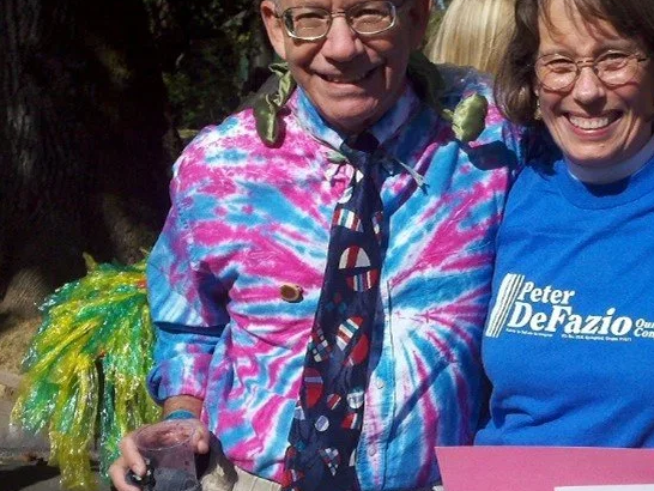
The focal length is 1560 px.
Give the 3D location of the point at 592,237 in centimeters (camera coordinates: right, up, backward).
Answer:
(42, 1, -245)

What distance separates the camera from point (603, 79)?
2.42 metres

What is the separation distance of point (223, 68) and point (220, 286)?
30.2 m

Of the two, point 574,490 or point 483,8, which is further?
point 483,8

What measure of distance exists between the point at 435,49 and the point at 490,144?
3.62 ft

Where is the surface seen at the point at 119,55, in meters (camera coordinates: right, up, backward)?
(-1.28, 1.17, -9.89)

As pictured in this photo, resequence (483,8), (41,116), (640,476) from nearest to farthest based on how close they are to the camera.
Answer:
(640,476)
(483,8)
(41,116)

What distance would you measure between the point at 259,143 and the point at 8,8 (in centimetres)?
738

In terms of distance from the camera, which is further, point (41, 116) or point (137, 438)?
point (41, 116)

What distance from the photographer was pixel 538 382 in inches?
95.3

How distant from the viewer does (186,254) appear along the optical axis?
2.65 m

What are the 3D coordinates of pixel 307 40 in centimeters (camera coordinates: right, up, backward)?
(-3, 32, -250)

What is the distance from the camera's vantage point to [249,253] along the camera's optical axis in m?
2.56

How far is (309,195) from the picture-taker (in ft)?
8.41

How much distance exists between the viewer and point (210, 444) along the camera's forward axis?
260cm

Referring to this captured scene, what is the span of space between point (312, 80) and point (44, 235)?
7.49 m

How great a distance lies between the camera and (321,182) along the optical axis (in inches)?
101

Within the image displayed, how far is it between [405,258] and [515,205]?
21cm

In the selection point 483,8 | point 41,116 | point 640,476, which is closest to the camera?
point 640,476

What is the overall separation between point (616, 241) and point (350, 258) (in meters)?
0.42

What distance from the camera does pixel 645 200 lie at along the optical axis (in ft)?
7.98

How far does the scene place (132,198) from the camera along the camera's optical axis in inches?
392
